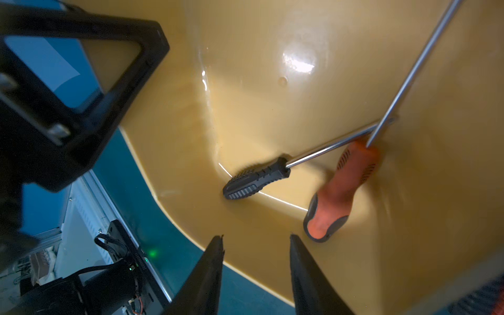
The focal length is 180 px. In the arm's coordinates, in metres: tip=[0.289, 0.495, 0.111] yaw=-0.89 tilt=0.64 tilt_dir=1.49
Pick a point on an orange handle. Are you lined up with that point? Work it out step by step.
Orange handle: at (341, 190)
Going straight down, the gripper lands at: (289, 212)
Offset right in the picture ~ 0.041 m
Offset up in the picture ~ 0.027 m
Picture right, in the arm's axes = (cos(yaw), sin(yaw)) = (cos(-0.89), sin(-0.89)) = (0.629, -0.777)
Picture up, in the arm's axes = (-sin(yaw), cos(yaw)) = (0.777, 0.629)
Move = offset right * picture right + offset up * picture up = 0.041 * (0.629, -0.777) + 0.027 * (0.777, 0.629) = (0.047, -0.015) m
Goal = tip + move = (0.289, 0.495) + (0.047, -0.015) = (0.336, 0.480) m
Distance to move = sqrt(0.047**2 + (-0.015)**2) = 0.049 m
Lined up (within 0.02 m)? 0.049 >= 0.02, so no
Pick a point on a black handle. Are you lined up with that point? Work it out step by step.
Black handle: at (256, 177)
Going straight down, the gripper lands at: (289, 212)
Offset right in the picture ~ -0.022 m
Offset up in the picture ~ 0.030 m
Picture right, in the arm's axes = (cos(yaw), sin(yaw)) = (cos(-0.89), sin(-0.89)) = (0.629, -0.777)
Picture up, in the arm's axes = (-sin(yaw), cos(yaw)) = (0.777, 0.629)
Move = offset right * picture right + offset up * picture up = -0.022 * (0.629, -0.777) + 0.030 * (0.777, 0.629) = (0.009, 0.036) m
Goal = tip + move = (0.289, 0.495) + (0.009, 0.036) = (0.298, 0.531) m
Distance to move = sqrt(0.009**2 + 0.036**2) = 0.037 m
Lined up (within 0.02 m)? 0.037 >= 0.02, so no
